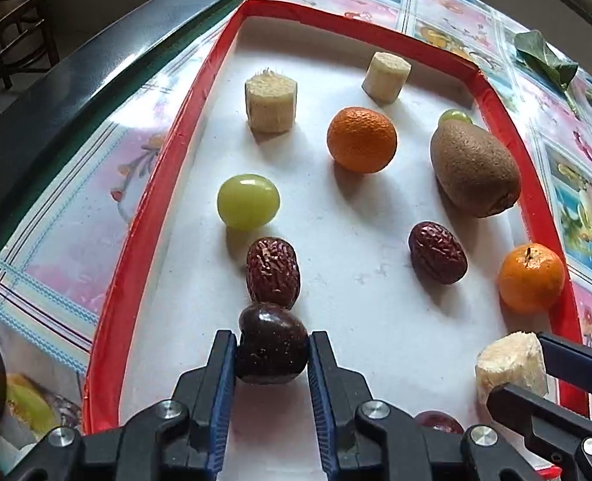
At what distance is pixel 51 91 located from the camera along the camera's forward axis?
17.8 cm

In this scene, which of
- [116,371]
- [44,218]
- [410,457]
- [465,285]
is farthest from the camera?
[465,285]

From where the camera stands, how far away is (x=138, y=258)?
120 mm

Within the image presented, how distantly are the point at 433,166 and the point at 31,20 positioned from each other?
140.9 centimetres

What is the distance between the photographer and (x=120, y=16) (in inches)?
50.63

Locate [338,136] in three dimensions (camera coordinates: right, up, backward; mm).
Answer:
(20, 49, -165)

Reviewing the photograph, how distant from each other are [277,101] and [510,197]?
5.18 inches

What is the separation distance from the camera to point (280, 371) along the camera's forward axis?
11.0cm

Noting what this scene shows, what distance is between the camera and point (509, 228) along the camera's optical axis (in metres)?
0.20

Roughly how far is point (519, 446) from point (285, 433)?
0.380 ft

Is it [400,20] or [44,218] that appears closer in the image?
[44,218]

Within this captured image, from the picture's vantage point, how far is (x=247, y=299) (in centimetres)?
14.1

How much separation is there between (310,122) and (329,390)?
15.7 cm

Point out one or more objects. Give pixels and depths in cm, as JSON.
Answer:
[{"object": "orange", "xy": [361, 139], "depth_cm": 16.2}, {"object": "kiwi", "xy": [475, 171], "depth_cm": 16.6}, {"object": "green grape", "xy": [248, 202], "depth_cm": 14.3}, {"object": "red-rimmed tray", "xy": [182, 133], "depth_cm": 15.3}, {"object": "dark cherry", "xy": [273, 344], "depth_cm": 11.0}]

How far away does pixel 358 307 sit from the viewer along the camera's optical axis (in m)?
0.15

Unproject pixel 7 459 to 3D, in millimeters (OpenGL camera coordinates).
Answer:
(-110, -84, -86)

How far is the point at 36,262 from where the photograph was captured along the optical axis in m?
0.13

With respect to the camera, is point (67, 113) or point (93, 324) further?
point (67, 113)
